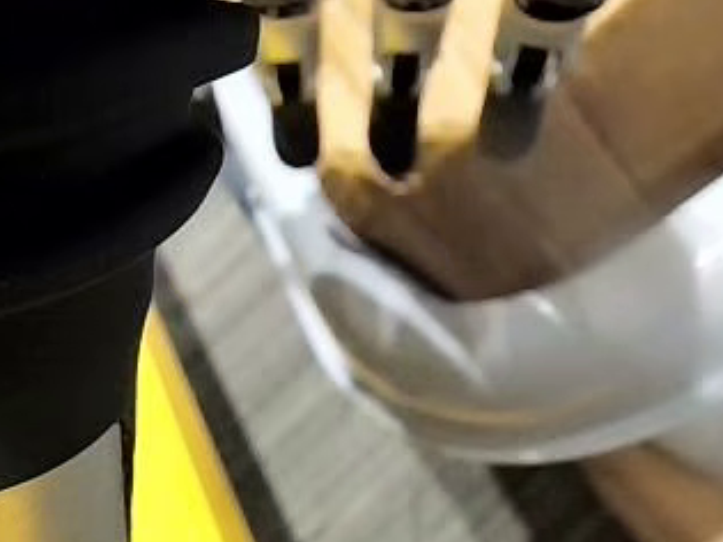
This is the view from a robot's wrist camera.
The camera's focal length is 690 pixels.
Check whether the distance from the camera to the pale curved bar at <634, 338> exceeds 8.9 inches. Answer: no
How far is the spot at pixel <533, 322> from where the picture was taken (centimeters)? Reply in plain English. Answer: The distance between the lens and the spot at pixel <533, 322> is 15.0 centimeters.
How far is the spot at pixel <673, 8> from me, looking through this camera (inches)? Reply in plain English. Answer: Looking through the camera, the spot at pixel <673, 8> is about 6.1 inches away.
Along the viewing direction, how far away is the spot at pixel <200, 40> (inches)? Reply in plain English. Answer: The distance between the lens and the spot at pixel <200, 40> is 2.6 inches.
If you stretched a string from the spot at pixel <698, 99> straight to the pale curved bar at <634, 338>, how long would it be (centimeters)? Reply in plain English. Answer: The spot at pixel <698, 99> and the pale curved bar at <634, 338> sit about 7.0 centimeters from each other.
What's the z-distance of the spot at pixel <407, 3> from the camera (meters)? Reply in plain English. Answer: Relative to the camera, the spot at pixel <407, 3> sits at a depth of 0.138 meters.
